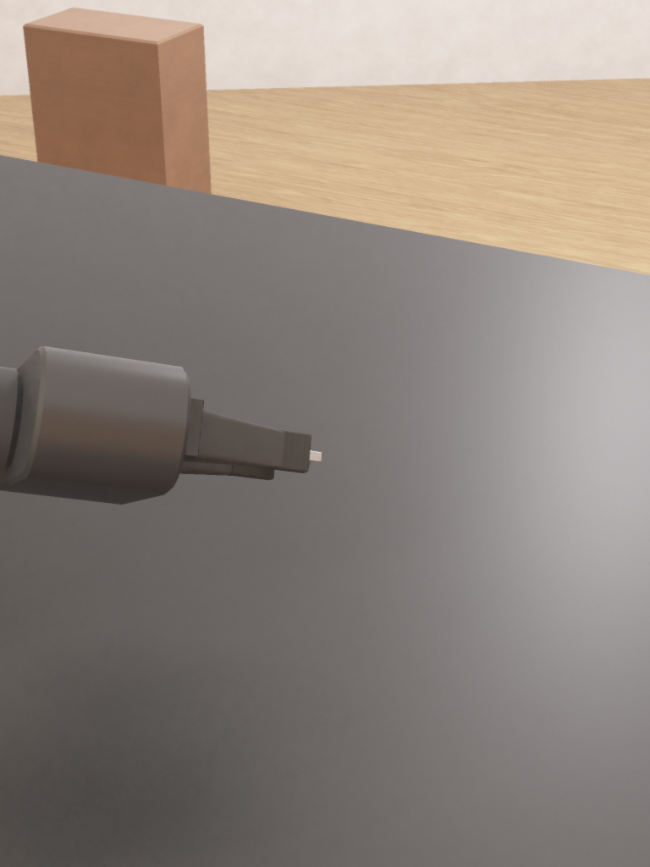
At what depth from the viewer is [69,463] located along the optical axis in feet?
1.86

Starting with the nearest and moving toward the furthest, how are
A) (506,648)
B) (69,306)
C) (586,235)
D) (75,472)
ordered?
(75,472)
(506,648)
(69,306)
(586,235)

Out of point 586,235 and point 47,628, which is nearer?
point 47,628

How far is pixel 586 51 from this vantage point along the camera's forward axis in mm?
3873

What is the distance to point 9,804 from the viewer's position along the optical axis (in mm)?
596

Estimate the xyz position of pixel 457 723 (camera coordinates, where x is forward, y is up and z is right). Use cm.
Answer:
(63.9, -13.1, 6.0)

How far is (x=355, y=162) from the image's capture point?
331.9cm

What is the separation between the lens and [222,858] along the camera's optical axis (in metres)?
0.57

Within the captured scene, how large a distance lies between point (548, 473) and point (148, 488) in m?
0.31

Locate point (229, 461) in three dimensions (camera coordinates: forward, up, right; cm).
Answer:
(61.3, -1.2, -4.1)

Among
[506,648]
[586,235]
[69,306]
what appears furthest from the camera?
[586,235]

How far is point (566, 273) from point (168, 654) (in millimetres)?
528

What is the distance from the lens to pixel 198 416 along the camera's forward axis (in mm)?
584

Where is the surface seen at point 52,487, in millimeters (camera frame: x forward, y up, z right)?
(612, -23, -118)

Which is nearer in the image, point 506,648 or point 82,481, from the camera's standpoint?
point 82,481

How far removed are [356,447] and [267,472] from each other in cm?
17.9

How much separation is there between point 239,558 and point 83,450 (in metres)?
0.20

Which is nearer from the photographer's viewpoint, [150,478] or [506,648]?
[150,478]

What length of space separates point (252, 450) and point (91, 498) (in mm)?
87

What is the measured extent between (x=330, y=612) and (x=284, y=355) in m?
0.29

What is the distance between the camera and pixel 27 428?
57.9cm

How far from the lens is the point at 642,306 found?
3.379 ft

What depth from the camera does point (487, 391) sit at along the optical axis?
0.92m
